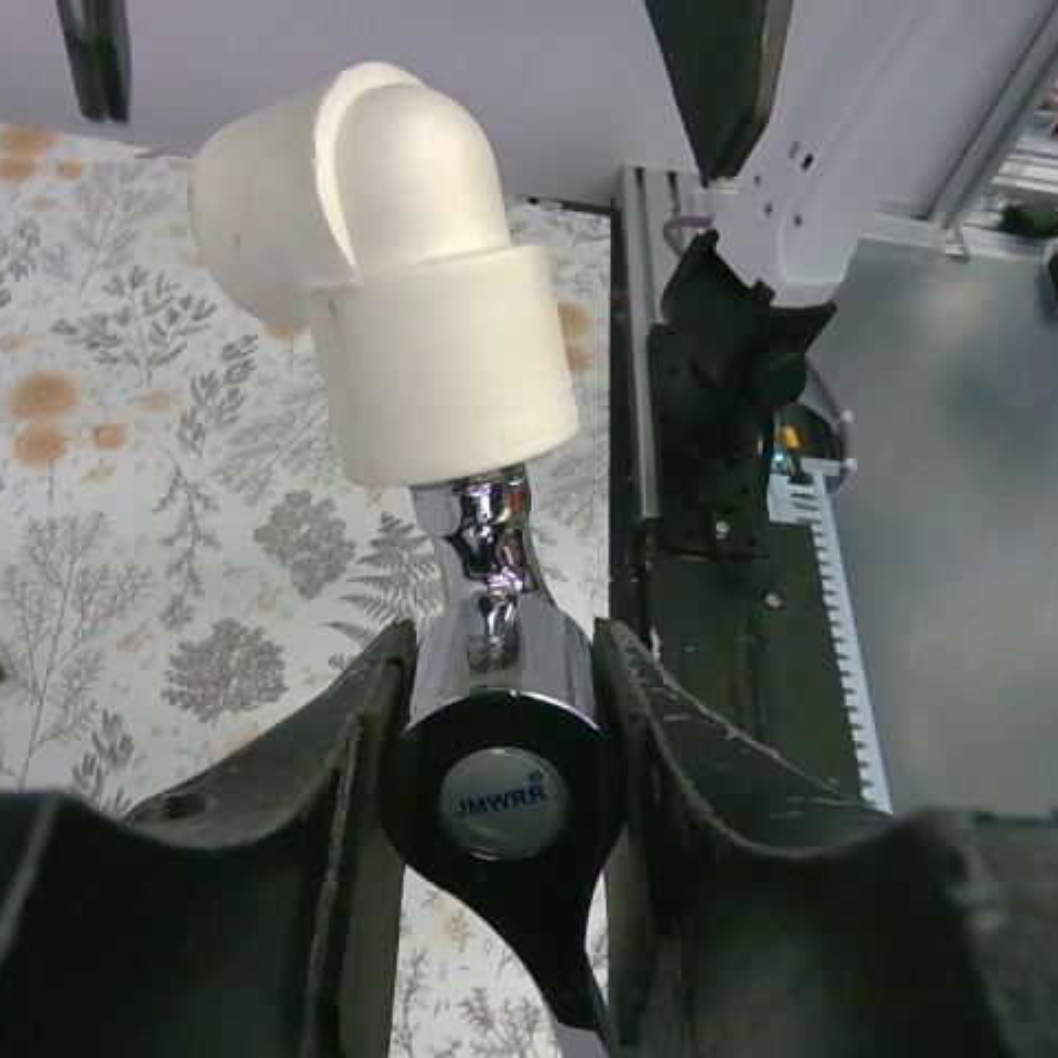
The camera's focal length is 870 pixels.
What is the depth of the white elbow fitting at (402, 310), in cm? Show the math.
Physical span ≈ 5.7 cm
Endpoints: (293, 100), (485, 470)
Span in the image = √((485 - 293)² + (470 - 100)²) = 417 px
Distance = focal length × physical span / span in the image = 870 × 5.7 / 417 = 11.9 cm
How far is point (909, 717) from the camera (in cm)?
49.4
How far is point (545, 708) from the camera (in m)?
0.099
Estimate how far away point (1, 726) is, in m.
0.425
